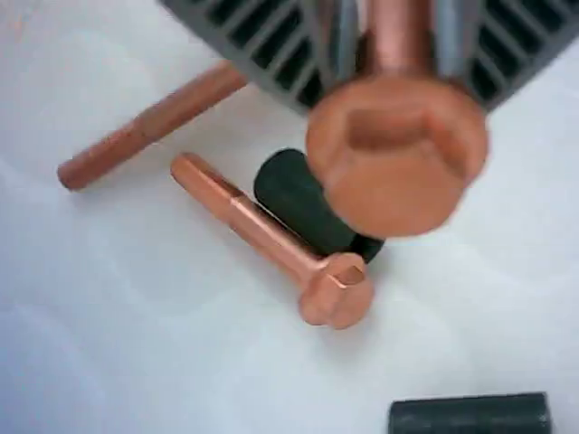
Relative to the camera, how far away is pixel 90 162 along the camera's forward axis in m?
0.203

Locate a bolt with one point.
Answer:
(395, 153)
